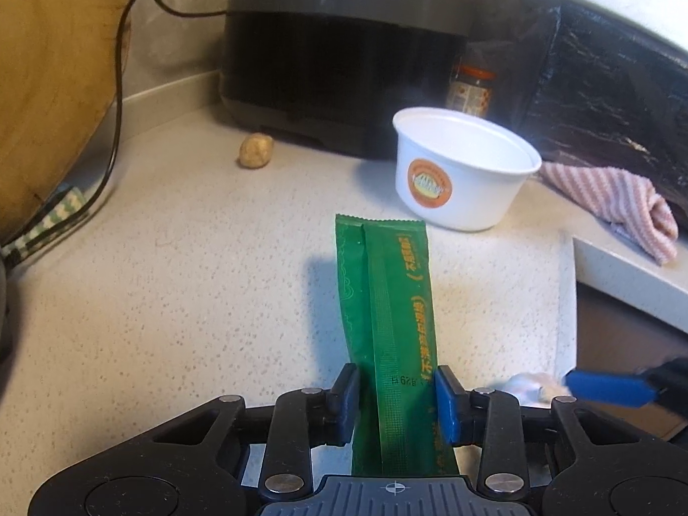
> What width must the gripper clear to close on the white bowl in cm? A rough figure will do. Number only.
11
> please estimate depth for the long green sachet wrapper
(Unit: cm) A rough figure will do. Number only.
18
> Taking depth into account, what's the distance between the long green sachet wrapper seen at (382,257) and the white bowl seen at (460,167) in cm? A rough figure will do. Number only.
14
